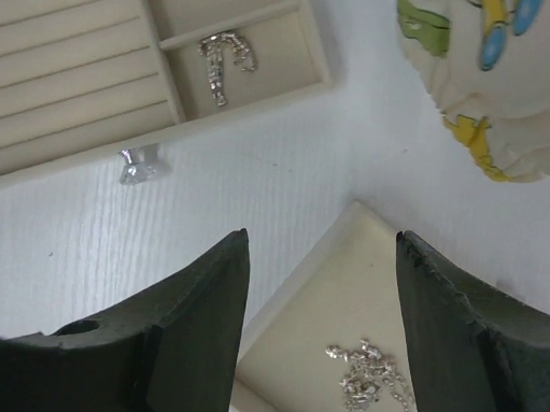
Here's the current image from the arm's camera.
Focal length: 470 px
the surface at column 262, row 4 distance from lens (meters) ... 0.256
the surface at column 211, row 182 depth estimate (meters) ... 0.273
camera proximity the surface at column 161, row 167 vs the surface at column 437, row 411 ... surface at column 437, row 411
